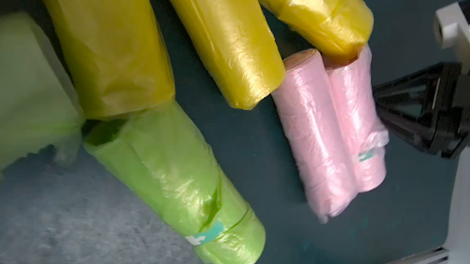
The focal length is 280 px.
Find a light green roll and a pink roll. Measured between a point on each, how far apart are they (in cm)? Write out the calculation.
Light green roll: pixel (154, 151), depth ≈ 14.6 cm
Pink roll: pixel (304, 100), depth ≈ 22.8 cm
Difference across the image ≈ 10.2 cm
Depth difference = 22.8 - 14.6 = 8.2 cm
Distance = √(difference across the image² + depth difference²) = √(10.2² + 8.2²) = 13.1 cm
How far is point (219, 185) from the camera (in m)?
0.181
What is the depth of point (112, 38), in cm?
13.2
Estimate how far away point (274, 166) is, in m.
0.270
